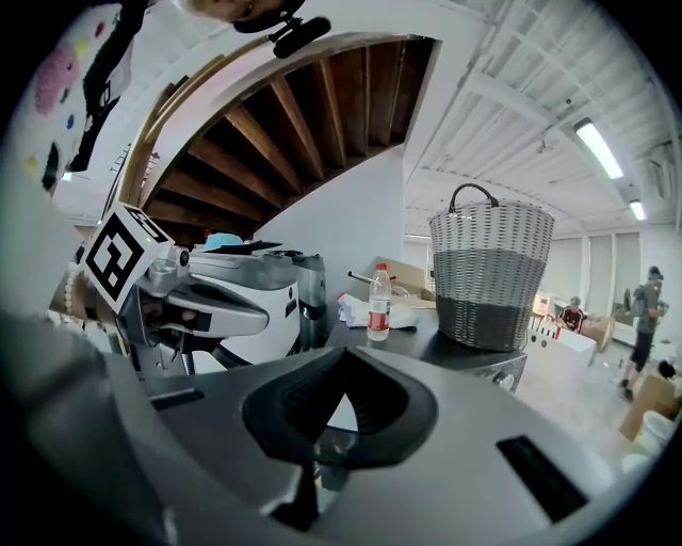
For this image, determine the depth of the spot at pixel (232, 347).
(A) 0.2 feet
(B) 0.7 feet
(C) 1.4 feet
(D) 0.4 feet
Answer:
C
How much distance separates the camera from the spot at pixel (277, 287)?
(A) 1.9 feet
(B) 0.5 feet
(C) 1.0 feet
(D) 0.3 feet
Answer:
A
Looking at this photo, what's the depth of the spot at pixel (404, 275)?
(A) 3.3 feet
(B) 5.5 feet
Answer:
B
How far into the scene is the spot at pixel (379, 199), counting from the camera?
(A) 5.6 feet
(B) 3.5 feet
Answer:
A
depth of the spot at pixel (249, 284)
(A) 0.7 feet
(B) 7.1 feet
(C) 1.6 feet
(D) 3.3 feet
Answer:
C
I'd like to know the distance between the spot at pixel (402, 172) and the spot at pixel (410, 170).
(A) 2.4 feet
(B) 1.5 feet
Answer:
B
Judging from the image, how far is the spot at pixel (379, 199) from the spot at pixel (277, 287)?
(A) 2.4 feet
(B) 5.1 feet
(C) 10.9 feet
Answer:
B
